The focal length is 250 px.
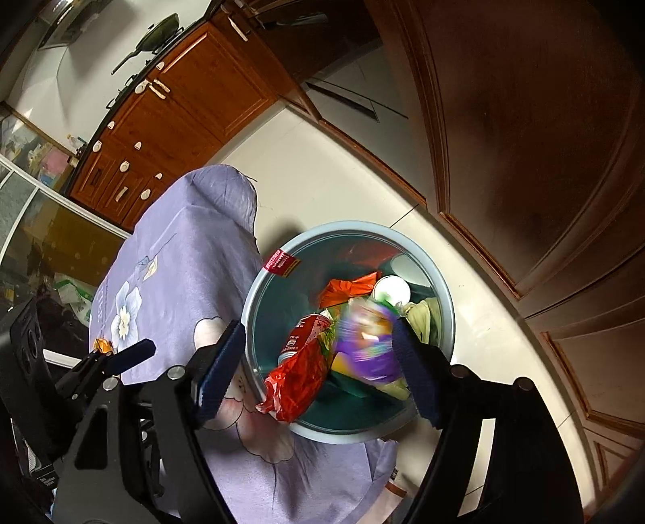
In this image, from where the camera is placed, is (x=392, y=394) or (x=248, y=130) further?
(x=248, y=130)

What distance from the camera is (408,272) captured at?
12.31 inches

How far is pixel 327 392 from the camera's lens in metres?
0.285

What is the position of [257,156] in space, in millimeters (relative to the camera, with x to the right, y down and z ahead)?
(-322, -537, 1183)

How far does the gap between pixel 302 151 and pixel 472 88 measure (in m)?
0.949

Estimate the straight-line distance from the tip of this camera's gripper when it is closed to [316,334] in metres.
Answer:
0.195

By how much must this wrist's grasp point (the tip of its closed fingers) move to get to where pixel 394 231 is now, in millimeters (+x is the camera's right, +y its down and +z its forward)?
(74, -66, 110)

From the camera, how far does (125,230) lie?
1.251m

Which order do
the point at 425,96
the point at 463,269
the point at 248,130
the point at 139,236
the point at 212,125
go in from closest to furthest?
1. the point at 425,96
2. the point at 139,236
3. the point at 463,269
4. the point at 212,125
5. the point at 248,130

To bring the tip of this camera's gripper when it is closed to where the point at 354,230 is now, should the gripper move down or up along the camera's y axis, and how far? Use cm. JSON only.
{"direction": "up", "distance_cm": 6.9}

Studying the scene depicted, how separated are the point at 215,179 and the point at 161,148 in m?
0.979

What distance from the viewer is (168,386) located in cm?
6.3

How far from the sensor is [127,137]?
888 mm

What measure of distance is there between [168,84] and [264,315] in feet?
4.145

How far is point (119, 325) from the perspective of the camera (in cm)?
35.9

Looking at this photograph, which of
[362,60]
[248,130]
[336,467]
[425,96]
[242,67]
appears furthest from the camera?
[248,130]

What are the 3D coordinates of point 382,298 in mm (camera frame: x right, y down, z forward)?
(87, 52, 330)

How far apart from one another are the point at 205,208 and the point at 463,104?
0.406 m

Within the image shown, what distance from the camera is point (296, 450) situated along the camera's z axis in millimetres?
204

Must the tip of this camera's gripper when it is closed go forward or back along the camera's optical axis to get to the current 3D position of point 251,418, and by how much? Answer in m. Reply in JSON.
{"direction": "forward", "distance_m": 0.066}

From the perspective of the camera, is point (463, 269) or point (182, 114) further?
point (182, 114)

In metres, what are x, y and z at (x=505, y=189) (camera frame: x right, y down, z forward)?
(0.248, -0.094, 0.251)

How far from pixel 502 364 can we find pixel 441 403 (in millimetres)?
605

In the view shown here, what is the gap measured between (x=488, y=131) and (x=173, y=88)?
1327 mm

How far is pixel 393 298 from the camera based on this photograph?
0.327 metres

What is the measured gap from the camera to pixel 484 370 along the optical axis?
46.7cm

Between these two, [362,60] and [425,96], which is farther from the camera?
[362,60]
